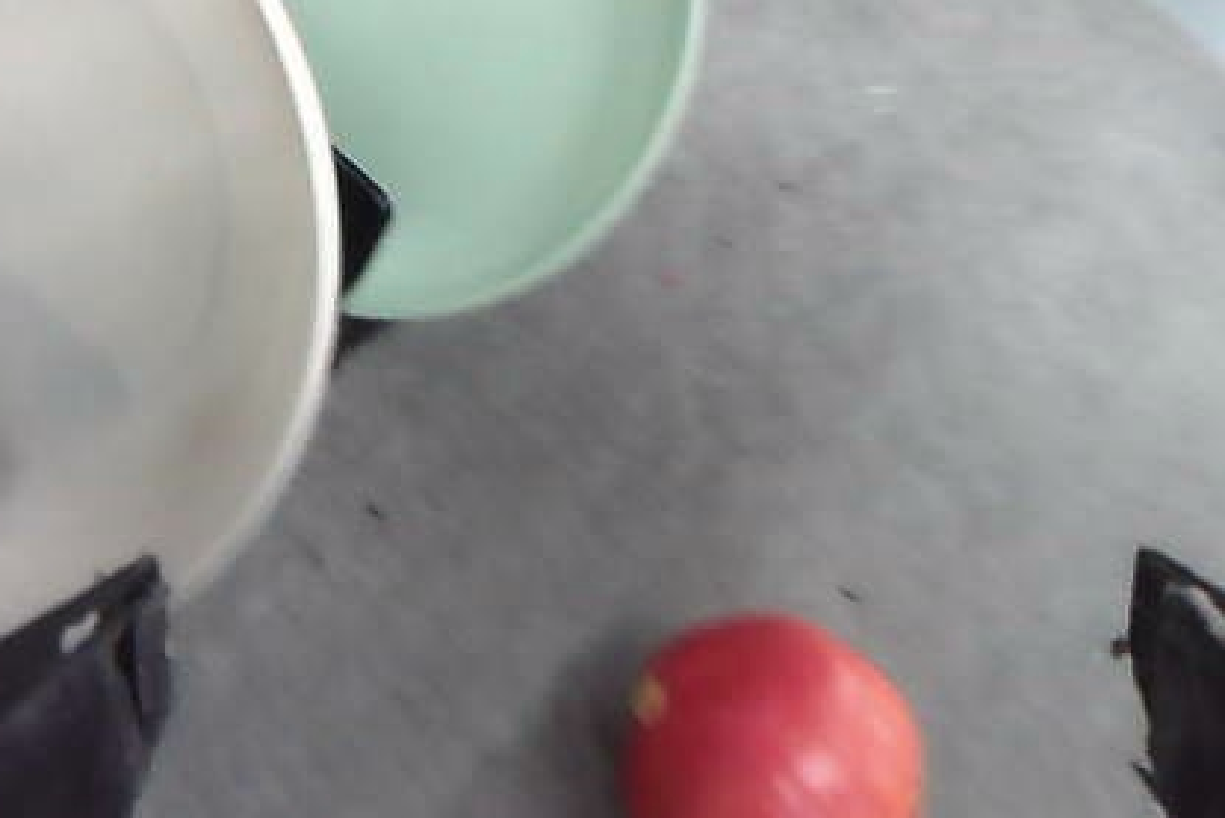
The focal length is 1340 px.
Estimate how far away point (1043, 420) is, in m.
0.576
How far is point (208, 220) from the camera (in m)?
0.315
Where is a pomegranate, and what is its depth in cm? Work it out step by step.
Location: (774, 772)
Edge pixels: (618, 775), (922, 775)
Size in the image = 922 − 618 = 304 px
True size ≈ 8.3 cm
Depth = focal length × true size / size in the image = 1340 × 8.3 / 304 = 36.6 cm
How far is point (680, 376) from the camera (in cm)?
50.5
